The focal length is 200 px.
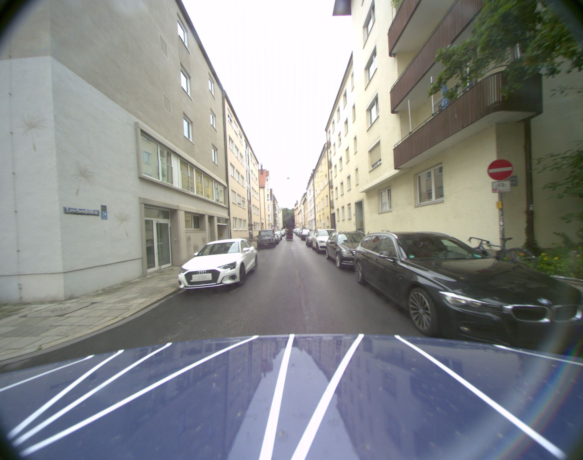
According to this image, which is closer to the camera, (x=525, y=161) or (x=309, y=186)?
(x=525, y=161)

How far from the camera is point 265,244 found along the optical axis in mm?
20260

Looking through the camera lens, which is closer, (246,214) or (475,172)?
(475,172)

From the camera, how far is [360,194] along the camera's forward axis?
17.1 metres

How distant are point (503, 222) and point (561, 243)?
1.97 metres

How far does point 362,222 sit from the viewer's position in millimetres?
19921

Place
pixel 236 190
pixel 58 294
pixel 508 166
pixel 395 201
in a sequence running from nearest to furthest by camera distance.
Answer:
pixel 58 294 < pixel 508 166 < pixel 395 201 < pixel 236 190

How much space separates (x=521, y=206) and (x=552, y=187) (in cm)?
107

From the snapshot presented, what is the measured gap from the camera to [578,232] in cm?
581

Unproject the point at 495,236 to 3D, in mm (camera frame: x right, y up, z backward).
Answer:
(5912, -128, -5979)

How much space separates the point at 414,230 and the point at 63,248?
496 inches

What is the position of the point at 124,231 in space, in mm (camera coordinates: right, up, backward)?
(-5843, 38, -7126)

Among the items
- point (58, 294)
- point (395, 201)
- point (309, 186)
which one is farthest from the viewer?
point (309, 186)

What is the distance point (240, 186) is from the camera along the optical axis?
78.9ft

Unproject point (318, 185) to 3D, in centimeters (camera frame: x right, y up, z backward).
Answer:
(506, 913, -3978)

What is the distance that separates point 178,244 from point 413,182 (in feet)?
39.9

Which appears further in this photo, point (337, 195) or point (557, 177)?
point (337, 195)

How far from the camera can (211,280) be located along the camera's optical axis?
5.55m

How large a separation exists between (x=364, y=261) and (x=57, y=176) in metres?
8.04

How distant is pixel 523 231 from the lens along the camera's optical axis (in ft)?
18.9

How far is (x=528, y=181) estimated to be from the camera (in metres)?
5.73

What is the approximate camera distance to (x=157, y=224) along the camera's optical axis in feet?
30.7

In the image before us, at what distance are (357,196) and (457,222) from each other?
10842 mm
